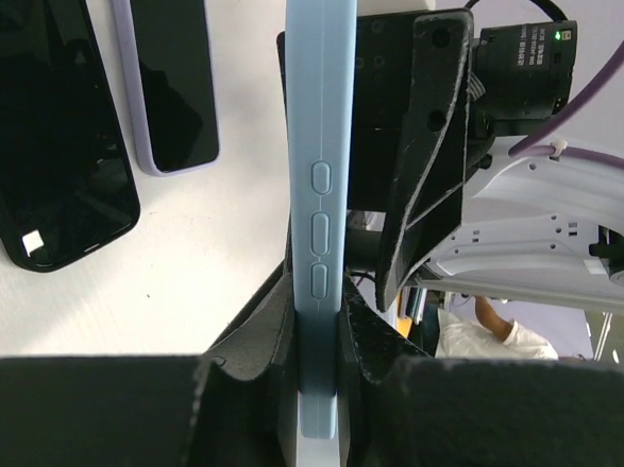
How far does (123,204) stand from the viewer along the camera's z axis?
0.812 ft

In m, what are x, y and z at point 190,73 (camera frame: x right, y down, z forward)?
(-0.083, -0.110, 0.288)

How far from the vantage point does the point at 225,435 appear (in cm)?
4.6

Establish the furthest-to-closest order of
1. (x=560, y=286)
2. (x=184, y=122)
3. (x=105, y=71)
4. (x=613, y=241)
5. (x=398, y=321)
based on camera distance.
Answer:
1. (x=398, y=321)
2. (x=560, y=286)
3. (x=613, y=241)
4. (x=184, y=122)
5. (x=105, y=71)

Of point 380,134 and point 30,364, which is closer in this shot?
point 30,364

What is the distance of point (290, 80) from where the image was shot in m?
0.075

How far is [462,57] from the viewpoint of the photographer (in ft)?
0.548

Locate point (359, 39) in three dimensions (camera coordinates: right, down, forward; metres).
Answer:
(0.022, -0.090, 0.193)

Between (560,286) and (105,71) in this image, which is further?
(560,286)

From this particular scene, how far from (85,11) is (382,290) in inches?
7.98

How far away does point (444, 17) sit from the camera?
16.5 centimetres

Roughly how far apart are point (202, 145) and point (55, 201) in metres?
0.118

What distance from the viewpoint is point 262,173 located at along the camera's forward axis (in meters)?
0.410

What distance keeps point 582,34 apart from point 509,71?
0.548m

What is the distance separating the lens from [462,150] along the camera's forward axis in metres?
0.192

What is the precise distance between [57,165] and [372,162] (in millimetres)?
160

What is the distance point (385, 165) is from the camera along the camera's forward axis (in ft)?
0.726

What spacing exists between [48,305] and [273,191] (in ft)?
0.815

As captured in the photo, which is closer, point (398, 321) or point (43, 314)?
point (43, 314)

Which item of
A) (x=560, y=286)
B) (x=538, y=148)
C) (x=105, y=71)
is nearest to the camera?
(x=105, y=71)

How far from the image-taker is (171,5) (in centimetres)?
26.6

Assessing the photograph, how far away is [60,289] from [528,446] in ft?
0.817

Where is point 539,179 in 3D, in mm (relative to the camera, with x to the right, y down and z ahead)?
(182, -43, 327)
